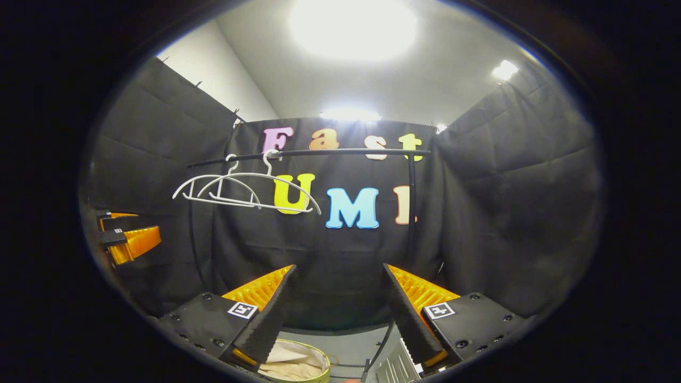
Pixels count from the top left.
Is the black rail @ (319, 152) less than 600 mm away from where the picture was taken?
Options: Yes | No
Yes

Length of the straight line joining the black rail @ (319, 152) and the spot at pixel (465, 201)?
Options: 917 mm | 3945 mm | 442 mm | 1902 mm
917 mm

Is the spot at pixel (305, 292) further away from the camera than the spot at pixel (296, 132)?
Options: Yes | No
No

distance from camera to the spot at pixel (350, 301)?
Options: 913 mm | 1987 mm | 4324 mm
913 mm

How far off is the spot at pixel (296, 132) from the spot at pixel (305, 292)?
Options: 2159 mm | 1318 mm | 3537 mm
1318 mm

